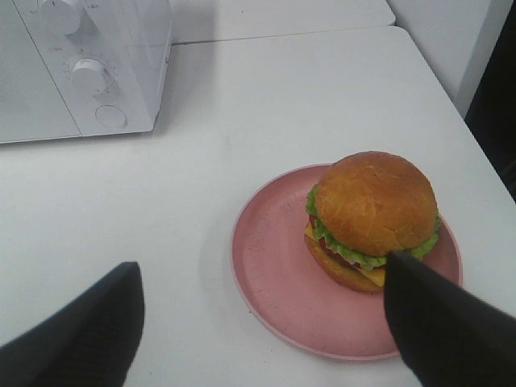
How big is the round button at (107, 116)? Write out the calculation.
Actual size ≈ 3.5 cm
Opposite edges: (96, 116), (125, 116)
Apparent size = 125 - 96 = 29 px
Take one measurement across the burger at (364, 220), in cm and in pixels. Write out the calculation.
Actual size ≈ 12.1 cm
Opposite edges: (315, 260), (422, 175)
Apparent size = √((422 - 315)² + (260 - 175)²) = 137 px
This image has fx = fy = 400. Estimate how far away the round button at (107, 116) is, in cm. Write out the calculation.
Depth = focal length · actual size / apparent size = 400 · 3.5 / 29 = 48.3 cm
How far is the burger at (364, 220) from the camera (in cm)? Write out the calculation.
Depth = focal length · actual size / apparent size = 400 · 12.1 / 137 = 35.3 cm
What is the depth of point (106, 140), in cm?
54.6
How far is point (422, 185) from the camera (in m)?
0.334
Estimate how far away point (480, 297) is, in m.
0.367
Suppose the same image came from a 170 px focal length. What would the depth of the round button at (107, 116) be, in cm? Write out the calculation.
Depth = focal length · actual size / apparent size = 170 · 3.5 / 29 = 20.5 cm
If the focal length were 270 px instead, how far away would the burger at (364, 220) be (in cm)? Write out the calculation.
Depth = focal length · actual size / apparent size = 270 · 12.1 / 137 = 23.8 cm
